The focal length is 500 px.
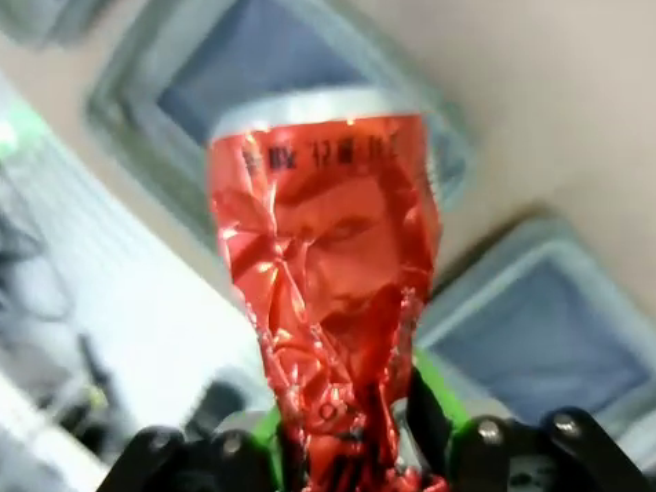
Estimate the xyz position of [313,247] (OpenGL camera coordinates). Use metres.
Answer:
(-0.003, 0.000, -0.101)

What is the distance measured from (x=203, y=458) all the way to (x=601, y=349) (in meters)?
0.47

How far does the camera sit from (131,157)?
0.43 meters

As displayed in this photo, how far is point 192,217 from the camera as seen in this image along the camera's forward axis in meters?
0.44

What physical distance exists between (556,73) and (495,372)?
1.003 feet

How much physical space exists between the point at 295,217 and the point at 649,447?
1.707ft

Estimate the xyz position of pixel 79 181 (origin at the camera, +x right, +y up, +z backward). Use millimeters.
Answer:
(-375, 97, -692)

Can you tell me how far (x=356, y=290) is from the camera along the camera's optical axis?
0.10 m

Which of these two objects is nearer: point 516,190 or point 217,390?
point 516,190

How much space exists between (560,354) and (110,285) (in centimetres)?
65.5

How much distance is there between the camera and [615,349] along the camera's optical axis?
1.490 ft

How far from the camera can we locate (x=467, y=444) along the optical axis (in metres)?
0.10

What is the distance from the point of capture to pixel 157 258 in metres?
0.71

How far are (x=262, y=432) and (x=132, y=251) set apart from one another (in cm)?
67.1

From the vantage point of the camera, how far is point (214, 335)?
751mm

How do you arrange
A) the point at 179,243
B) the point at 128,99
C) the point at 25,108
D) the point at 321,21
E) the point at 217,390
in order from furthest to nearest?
the point at 217,390, the point at 25,108, the point at 179,243, the point at 128,99, the point at 321,21

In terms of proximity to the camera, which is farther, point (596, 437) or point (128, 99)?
point (128, 99)

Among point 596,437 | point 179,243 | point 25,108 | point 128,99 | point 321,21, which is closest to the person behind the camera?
point 596,437

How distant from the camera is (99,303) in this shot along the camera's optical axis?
0.78 metres

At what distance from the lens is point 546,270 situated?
439 millimetres

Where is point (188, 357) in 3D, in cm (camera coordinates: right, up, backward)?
(-22.8, -18.1, -78.4)

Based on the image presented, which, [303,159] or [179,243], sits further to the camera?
[179,243]

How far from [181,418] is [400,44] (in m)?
0.74
